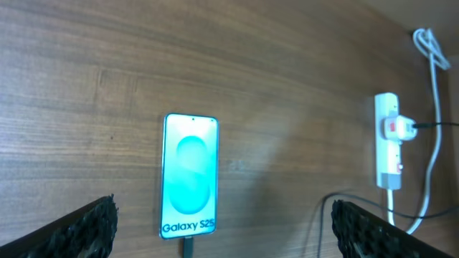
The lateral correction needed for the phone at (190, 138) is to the left.
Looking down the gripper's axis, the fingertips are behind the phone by 181 millimetres.
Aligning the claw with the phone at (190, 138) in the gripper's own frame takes 48 millimetres left and 63 millimetres down.
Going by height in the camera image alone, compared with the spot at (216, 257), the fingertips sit higher.
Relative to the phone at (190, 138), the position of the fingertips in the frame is lower.
